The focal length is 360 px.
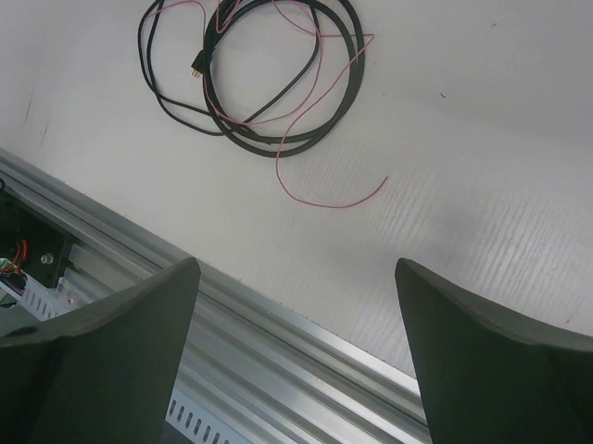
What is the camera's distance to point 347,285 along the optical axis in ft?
0.958

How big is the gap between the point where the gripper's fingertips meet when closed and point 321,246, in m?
0.152

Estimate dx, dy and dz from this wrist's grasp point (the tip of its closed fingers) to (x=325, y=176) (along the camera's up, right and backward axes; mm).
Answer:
(59, 24, -149)

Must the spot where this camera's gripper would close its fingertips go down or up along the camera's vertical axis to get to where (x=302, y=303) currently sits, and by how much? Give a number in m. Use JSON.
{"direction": "down", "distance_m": 0.048}

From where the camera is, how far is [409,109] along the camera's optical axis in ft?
0.897

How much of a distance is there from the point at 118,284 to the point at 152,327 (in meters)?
0.322

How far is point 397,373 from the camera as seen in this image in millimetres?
278

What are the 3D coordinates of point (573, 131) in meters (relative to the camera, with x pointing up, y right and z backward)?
(0.063, 0.181, -0.235)

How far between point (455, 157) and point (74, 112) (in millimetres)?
410

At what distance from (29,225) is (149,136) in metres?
0.194

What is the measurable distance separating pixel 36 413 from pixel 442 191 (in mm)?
260

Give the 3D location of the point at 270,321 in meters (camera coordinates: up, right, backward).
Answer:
(-0.084, -0.024, -0.320)

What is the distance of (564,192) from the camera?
0.776ft

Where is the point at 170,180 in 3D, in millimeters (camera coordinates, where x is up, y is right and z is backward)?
(46, -127, -360)

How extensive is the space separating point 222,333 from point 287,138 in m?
0.188

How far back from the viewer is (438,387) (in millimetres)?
105

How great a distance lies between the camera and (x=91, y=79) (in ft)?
1.319

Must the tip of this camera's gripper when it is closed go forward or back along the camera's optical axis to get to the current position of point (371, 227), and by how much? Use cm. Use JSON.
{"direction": "forward", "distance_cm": 13.5}

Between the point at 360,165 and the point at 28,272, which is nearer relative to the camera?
the point at 360,165

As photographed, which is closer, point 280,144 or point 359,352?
point 359,352

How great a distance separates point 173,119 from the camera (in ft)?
1.173

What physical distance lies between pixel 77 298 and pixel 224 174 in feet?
0.766

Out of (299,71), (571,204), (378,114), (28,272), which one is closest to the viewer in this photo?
(571,204)

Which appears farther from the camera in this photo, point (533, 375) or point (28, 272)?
point (28, 272)

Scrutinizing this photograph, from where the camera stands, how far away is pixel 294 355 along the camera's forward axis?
1.022 feet

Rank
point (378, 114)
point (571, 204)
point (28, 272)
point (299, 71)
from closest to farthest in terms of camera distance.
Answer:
point (571, 204), point (378, 114), point (299, 71), point (28, 272)

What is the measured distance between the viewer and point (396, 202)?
0.277 meters
